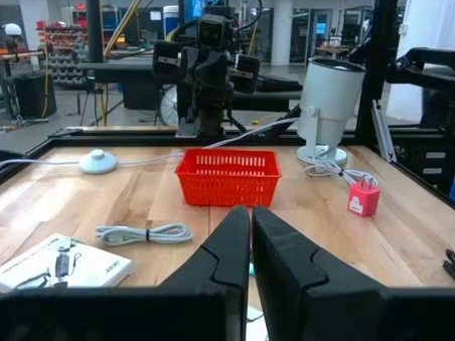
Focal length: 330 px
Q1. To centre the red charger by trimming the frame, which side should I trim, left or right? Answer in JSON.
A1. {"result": "left"}

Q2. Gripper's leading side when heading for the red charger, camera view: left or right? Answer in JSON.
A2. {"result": "right"}

